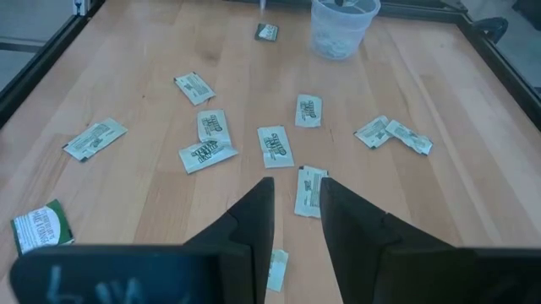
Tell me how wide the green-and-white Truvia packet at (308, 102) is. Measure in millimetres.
Approximately 35 mm.

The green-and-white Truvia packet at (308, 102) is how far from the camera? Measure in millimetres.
Approximately 391 mm.

